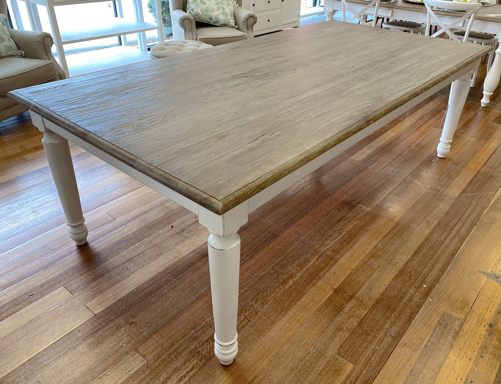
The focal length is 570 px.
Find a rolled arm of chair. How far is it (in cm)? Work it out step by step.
Pixel: (36, 46)
Opposite edges: (9, 29), (65, 73)
Apparent span = √((65 − 9)² + (73 − 29)²) = 71 px
Real span ≈ 56.8 cm
Distance = focal length × real span ÷ apparent span = 570 × 56.8 ÷ 71 = 456.0 cm
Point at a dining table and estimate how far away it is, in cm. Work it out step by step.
Pixel: (242, 125)
Opposite edges: (53, 175), (488, 52)
Apparent span = √((488 − 53)² + (175 − 52)²) = 452 px
Real span ≈ 201.7 cm
Distance = focal length × real span ÷ apparent span = 570 × 201.7 ÷ 452 = 254.4 cm
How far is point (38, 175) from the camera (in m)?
3.685
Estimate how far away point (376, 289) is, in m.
2.782
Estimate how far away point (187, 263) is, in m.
2.903
